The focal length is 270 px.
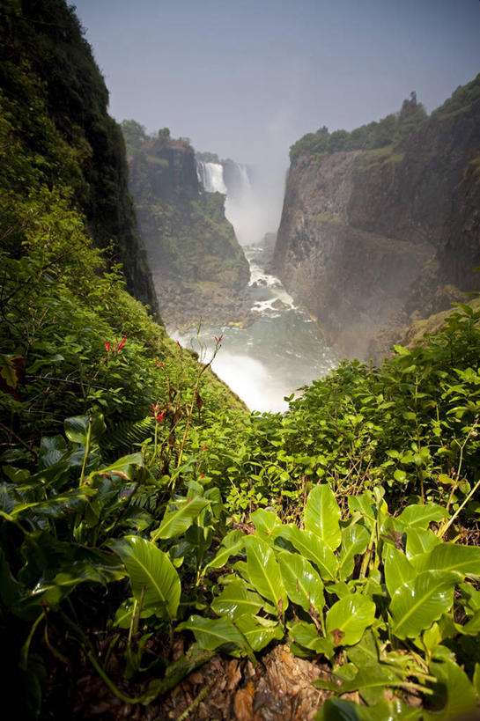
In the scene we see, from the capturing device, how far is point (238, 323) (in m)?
54.8

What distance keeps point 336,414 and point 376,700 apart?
1694mm

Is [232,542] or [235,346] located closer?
[232,542]

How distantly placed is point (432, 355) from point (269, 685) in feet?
6.81

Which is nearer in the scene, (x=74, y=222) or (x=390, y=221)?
(x=74, y=222)

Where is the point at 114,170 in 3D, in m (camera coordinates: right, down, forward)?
(-7.54, -11.39, 16.11)

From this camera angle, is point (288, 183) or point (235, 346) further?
point (288, 183)

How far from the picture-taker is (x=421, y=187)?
40.2m

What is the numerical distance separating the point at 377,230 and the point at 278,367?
97.2ft

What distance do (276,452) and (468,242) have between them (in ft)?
126

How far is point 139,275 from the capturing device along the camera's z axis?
20.0 meters

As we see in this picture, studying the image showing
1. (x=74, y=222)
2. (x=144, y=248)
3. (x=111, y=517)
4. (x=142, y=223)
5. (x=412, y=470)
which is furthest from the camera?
(x=142, y=223)

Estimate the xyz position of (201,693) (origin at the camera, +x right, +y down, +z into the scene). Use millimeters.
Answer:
(-120, 1035, 836)

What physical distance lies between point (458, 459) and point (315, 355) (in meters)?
45.5

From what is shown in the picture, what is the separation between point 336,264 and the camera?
5334 cm

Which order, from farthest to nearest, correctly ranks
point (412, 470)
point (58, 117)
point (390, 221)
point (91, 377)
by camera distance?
point (390, 221)
point (58, 117)
point (91, 377)
point (412, 470)

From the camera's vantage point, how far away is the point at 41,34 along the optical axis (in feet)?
38.4

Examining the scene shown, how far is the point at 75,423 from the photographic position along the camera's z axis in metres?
1.17

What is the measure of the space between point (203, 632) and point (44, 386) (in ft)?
6.47

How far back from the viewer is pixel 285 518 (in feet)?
6.72

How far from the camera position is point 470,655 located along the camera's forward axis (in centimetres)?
82

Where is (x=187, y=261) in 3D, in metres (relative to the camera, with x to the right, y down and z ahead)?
(-14.36, -26.80, 73.06)

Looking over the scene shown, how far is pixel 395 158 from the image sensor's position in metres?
43.8
